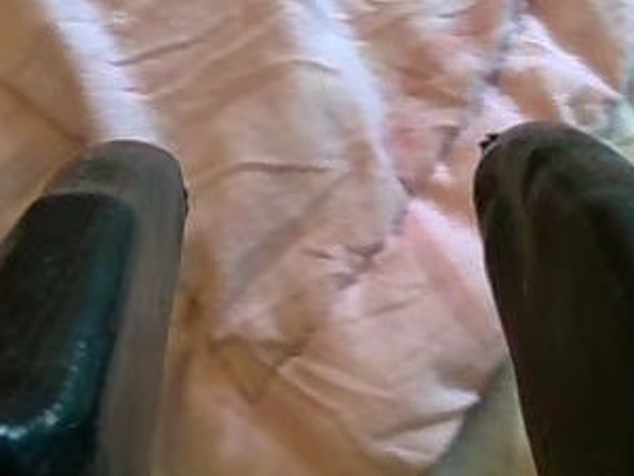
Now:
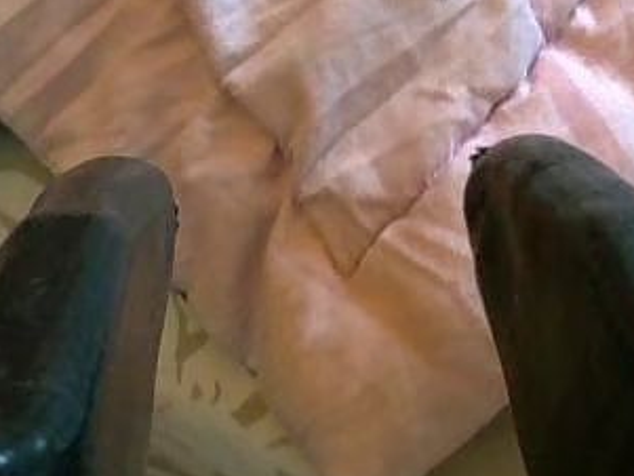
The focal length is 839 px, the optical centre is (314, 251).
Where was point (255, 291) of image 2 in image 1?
[178, 416]
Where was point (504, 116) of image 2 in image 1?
[376, 267]
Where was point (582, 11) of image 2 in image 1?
[440, 166]
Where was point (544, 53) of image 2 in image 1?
[409, 206]
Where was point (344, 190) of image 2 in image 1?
[247, 333]
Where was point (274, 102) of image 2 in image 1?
[187, 262]
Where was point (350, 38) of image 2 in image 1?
[247, 211]
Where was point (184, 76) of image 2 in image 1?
hidden
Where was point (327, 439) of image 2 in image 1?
out of view
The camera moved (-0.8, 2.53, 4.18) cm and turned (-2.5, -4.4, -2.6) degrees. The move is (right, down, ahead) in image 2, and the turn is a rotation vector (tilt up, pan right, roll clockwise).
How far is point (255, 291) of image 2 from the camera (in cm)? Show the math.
Match in image 1: (178, 416)
Lens distortion: small
Without the rotation = (178, 416) rotated by (2.5, 4.4, 2.6) degrees = (238, 372)
Parallax in y = 372 - 291 = 81 px
Pixels from centre = 372 - 251 = 121 px
Depth = (focal length · move down - pixels from centre · move ahead) / parallax = (839 · 2.53 - 121 · 4.18) / 81 = (2122.67 - 505.78) / 81 = 1616.89 / 81 = 20.0 cm
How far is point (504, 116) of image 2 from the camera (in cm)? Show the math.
Match in image 1: (376, 267)
Lens distortion: small
Without the rotation = (376, 267) rotated by (2.5, 4.4, 2.6) degrees = (441, 235)
Parallax in y = 235 - 116 = 119 px
Pixels from centre = 235 - 251 = -16 px
Depth = (focal length · move down - pixels from centre · move ahead) / parallax = (839 · 2.53 - (-16) · 4.18) / 119 = (2122.67 - (-66.88)) / 119 = 2189.55 / 119 = 18.4 cm
